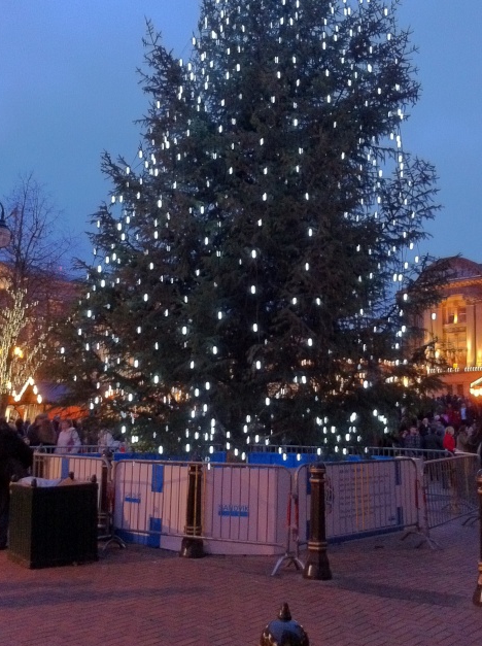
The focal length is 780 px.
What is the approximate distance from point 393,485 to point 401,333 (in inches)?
150

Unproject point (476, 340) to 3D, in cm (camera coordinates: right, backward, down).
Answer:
(2330, -7688, 173)

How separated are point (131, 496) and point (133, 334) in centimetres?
408

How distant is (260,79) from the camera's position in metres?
14.4

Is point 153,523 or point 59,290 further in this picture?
point 59,290

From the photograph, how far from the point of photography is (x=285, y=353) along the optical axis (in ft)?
44.9

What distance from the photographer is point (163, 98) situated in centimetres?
1607

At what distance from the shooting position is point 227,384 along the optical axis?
1378 centimetres

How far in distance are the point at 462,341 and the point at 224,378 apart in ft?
221

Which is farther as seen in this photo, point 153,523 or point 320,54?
point 320,54

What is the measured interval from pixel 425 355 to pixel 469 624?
26.2ft

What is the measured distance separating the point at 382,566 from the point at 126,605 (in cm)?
353

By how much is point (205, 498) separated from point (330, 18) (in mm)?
10769

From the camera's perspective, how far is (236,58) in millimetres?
15111

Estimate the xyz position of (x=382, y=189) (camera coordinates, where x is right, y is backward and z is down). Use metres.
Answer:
(2.79, -15.23, -2.64)

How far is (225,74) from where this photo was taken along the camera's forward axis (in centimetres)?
1537

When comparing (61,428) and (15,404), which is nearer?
(61,428)

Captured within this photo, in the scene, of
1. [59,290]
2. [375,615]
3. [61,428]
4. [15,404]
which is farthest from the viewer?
[59,290]

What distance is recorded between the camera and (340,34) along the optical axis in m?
16.0

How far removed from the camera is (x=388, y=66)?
15603mm

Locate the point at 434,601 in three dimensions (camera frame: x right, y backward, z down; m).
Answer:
(1.89, -7.65, 2.72)

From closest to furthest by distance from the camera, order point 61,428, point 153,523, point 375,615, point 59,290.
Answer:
point 375,615
point 153,523
point 61,428
point 59,290

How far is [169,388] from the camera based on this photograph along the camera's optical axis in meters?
14.5
